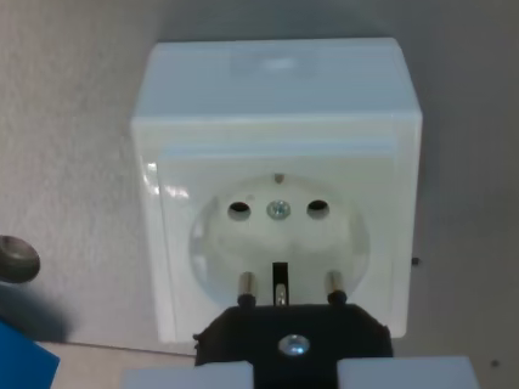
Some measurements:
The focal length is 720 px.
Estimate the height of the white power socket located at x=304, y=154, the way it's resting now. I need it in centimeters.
5.1
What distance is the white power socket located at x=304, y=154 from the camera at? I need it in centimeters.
15.1
